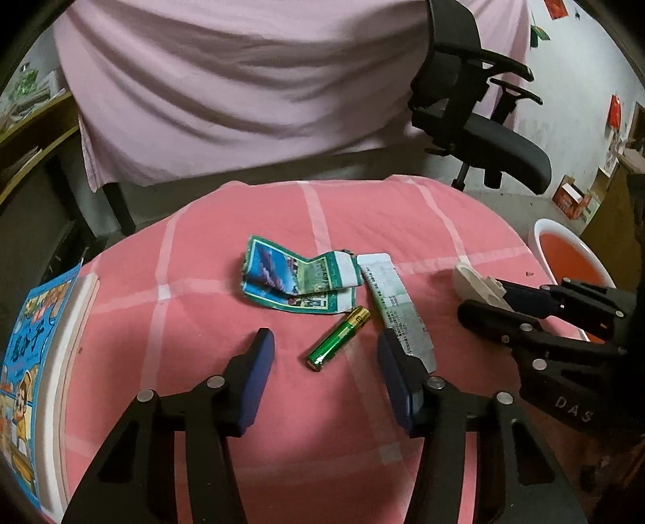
| lens-to-point at <281, 160> distance | 79.7cm. |
| the point at <381, 344> / the point at <449, 313> distance | 5.6cm. |
| the point at <423, 283> / the point at <207, 185> distance | 94.6cm. |
| estimated depth of the point at <423, 283> | 14.7cm. |
